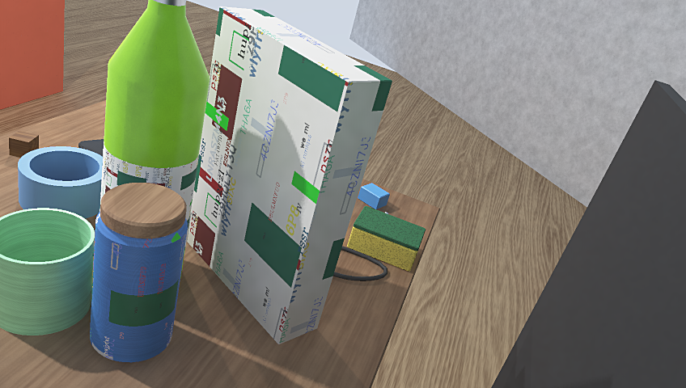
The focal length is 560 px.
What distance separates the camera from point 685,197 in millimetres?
530

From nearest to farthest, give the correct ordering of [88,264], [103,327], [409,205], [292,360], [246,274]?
[103,327] → [88,264] → [292,360] → [246,274] → [409,205]

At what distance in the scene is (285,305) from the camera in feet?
1.802

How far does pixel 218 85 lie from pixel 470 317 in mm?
1802

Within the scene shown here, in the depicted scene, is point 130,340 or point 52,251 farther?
point 52,251

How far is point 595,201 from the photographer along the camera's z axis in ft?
2.742

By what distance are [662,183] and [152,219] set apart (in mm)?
522

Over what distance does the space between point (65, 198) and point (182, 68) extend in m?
0.269

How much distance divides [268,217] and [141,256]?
138 mm

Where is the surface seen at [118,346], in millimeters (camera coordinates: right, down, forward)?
(-196, 133, 487)

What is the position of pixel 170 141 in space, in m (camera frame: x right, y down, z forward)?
(-0.155, -0.048, 0.500)

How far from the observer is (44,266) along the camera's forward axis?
0.472m

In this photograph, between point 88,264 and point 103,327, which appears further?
point 88,264

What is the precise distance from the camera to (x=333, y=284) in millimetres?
680

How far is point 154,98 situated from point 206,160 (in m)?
0.149

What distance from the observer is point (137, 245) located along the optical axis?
1.440 ft

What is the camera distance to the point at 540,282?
2521mm

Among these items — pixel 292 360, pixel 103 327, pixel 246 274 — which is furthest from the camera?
pixel 246 274

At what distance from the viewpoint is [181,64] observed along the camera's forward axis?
479mm

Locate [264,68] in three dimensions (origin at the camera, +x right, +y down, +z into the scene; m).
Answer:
(-0.073, -0.116, 0.515)

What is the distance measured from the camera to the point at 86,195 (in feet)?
2.151
